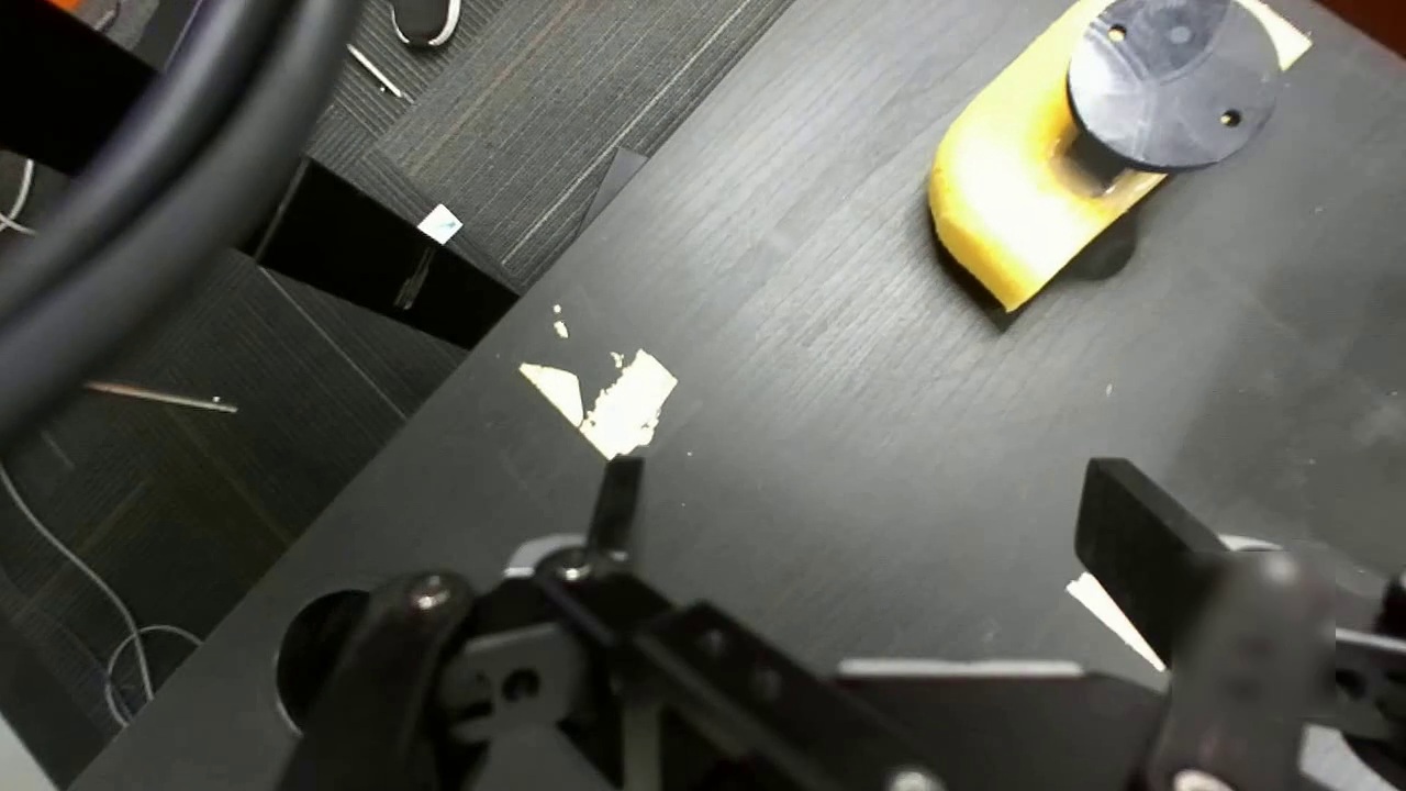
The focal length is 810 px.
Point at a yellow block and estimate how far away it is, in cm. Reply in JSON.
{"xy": [1023, 210], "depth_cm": 33.5}
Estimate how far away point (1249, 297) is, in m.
0.354
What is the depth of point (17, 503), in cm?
131.4
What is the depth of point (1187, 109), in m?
0.297
